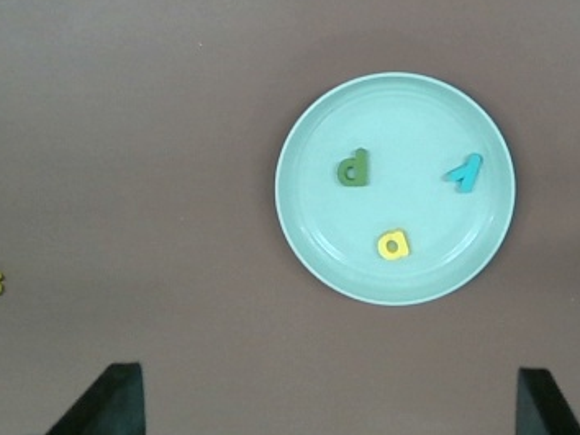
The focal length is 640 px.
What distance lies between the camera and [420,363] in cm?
58.5

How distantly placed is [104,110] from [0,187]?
12.1 centimetres

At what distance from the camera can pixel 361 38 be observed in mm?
515

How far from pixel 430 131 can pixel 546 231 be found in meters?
0.136

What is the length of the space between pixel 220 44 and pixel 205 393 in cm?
32.2

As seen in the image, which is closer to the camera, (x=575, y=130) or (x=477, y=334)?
(x=575, y=130)

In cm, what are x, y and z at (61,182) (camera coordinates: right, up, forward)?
(-20.0, 3.3, 59.2)

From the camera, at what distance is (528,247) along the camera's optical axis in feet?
1.769

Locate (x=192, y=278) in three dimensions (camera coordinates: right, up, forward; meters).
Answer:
(-0.086, -0.054, 0.597)

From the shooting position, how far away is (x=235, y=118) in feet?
1.806

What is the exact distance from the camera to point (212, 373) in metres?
0.620

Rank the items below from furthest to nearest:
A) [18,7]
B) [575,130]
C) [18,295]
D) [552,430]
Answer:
[18,295] > [18,7] > [575,130] > [552,430]

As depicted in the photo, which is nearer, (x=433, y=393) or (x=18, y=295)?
(x=433, y=393)

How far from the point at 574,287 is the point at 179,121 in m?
0.376

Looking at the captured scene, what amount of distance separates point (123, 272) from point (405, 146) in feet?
0.917

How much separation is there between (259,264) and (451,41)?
257mm

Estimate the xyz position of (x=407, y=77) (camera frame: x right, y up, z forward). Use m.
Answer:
(0.094, 0.113, 0.496)

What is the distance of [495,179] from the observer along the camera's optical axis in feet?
1.687

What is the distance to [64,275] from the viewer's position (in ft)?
2.022

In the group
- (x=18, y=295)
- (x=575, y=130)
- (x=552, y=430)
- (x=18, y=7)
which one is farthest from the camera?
(x=18, y=295)

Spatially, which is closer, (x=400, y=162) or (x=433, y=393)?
(x=400, y=162)

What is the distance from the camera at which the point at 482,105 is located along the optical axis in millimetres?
513

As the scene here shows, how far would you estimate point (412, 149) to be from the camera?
1.734 ft
